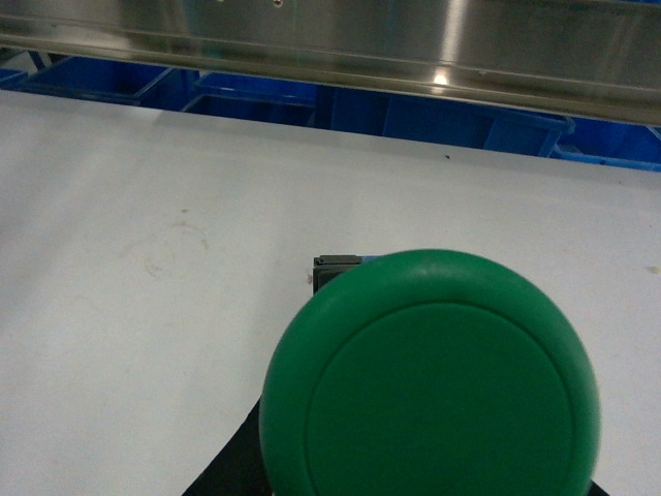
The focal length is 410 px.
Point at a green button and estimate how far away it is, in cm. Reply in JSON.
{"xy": [429, 378], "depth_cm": 6.8}
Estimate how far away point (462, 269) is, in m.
0.067
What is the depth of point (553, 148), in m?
0.789
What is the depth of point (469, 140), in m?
0.787
